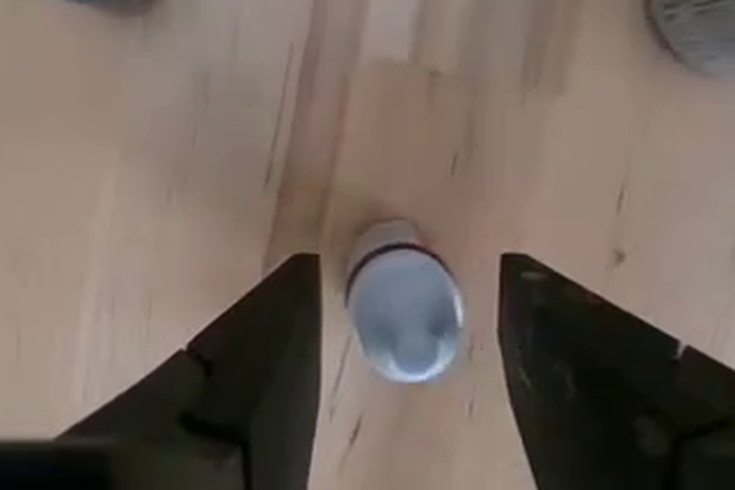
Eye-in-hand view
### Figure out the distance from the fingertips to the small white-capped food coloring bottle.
approx 0.5 centimeters

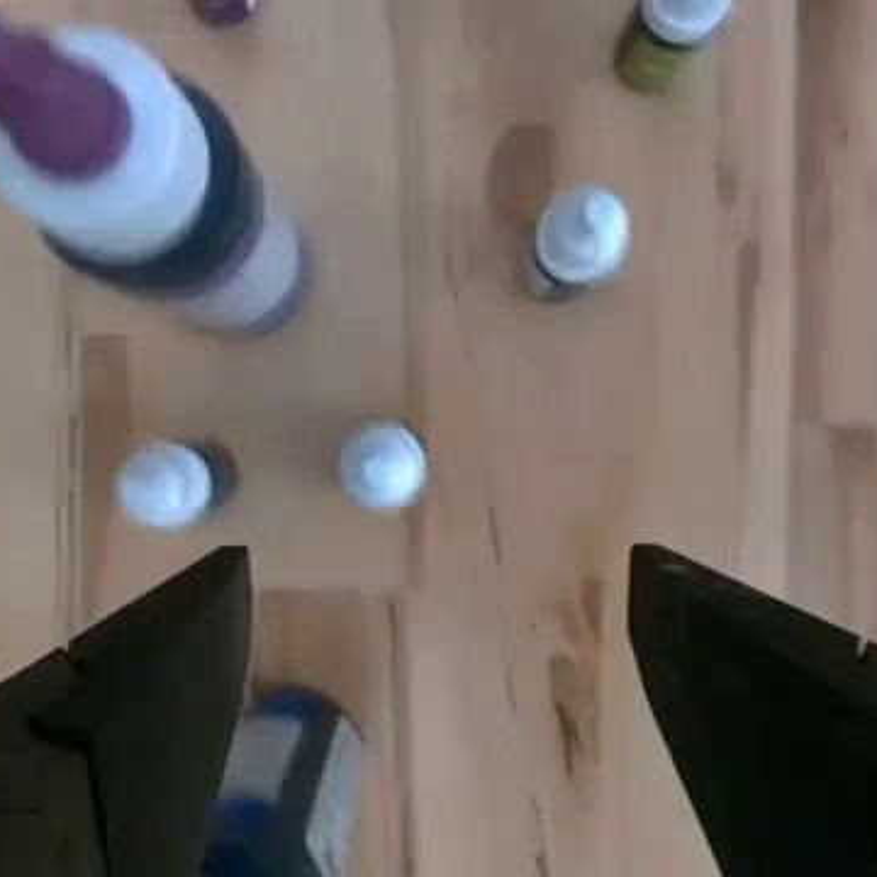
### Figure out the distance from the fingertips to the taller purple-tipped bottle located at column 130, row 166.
approx 6.8 centimeters

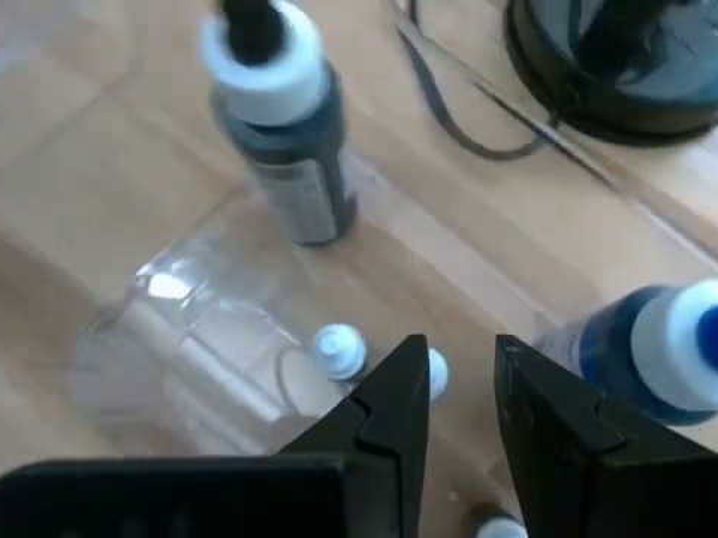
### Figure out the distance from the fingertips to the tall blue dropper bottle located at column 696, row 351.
approx 5.0 centimeters

